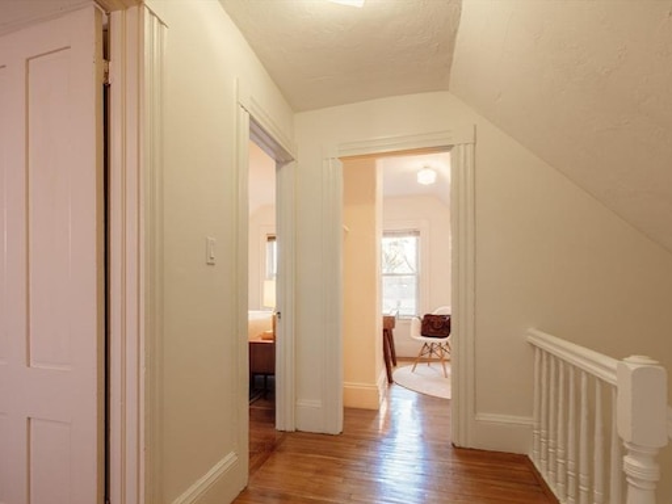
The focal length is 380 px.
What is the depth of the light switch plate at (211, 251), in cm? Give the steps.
Edges: (210, 237), (210, 265)
Real size ≈ 12.7 cm
Apparent size = 265 - 237 = 28 px
Distance = focal length × real size / apparent size = 380 × 12.7 / 28 = 172.4 cm
